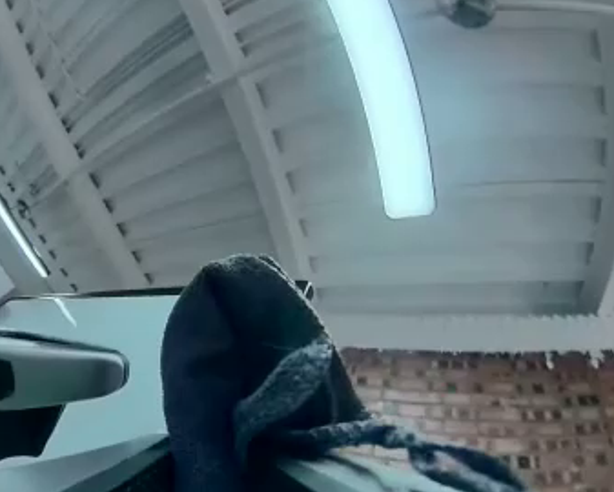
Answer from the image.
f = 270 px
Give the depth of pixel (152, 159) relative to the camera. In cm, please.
The depth is 157.6 centimeters.

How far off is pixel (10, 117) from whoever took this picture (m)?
Around 1.510 meters.

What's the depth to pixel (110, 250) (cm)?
Pixel (110, 250) sits about 180.9 centimeters away.

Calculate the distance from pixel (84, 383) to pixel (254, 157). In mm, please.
It's about 1275 millimeters.

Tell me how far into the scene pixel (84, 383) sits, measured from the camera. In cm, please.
Depth: 8.9 centimeters.

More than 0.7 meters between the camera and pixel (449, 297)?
Yes.

